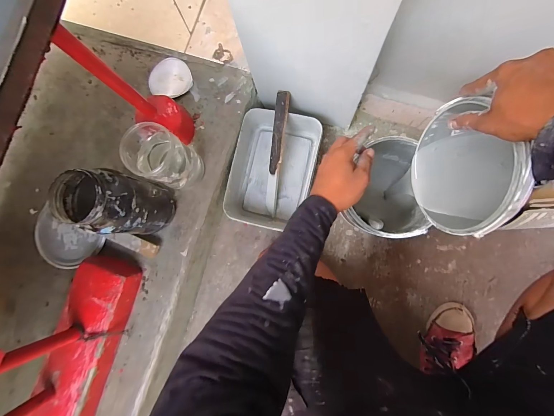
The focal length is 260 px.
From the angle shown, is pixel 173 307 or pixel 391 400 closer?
pixel 391 400

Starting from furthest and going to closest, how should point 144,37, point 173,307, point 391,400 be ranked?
point 144,37 → point 173,307 → point 391,400

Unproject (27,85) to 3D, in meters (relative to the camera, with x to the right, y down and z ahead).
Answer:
(-0.251, -0.123, 0.265)

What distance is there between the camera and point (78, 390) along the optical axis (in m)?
0.53

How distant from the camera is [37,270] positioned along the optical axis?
62.5 cm

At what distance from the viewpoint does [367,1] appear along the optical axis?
1.024 ft

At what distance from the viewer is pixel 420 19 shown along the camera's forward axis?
39.8cm

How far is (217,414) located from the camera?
228 mm

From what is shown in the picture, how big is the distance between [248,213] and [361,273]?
0.33m

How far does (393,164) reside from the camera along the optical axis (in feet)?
2.06

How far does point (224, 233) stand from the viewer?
71.1 cm

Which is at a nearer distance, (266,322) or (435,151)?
(266,322)

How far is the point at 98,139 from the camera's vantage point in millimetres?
661

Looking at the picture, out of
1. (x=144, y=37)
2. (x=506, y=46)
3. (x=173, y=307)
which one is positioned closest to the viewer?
(x=506, y=46)

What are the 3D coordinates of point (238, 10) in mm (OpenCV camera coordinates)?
(-58, -297, 396)

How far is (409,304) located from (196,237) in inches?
20.84

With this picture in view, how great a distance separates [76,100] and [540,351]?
103.0 cm

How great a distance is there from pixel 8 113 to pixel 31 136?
56.4cm

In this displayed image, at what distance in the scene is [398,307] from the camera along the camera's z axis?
639 mm

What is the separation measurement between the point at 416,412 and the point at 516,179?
0.964ft

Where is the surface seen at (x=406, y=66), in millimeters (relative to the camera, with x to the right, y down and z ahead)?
(243, -267, 497)

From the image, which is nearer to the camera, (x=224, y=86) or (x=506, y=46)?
(x=506, y=46)

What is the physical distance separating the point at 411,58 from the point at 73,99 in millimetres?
790
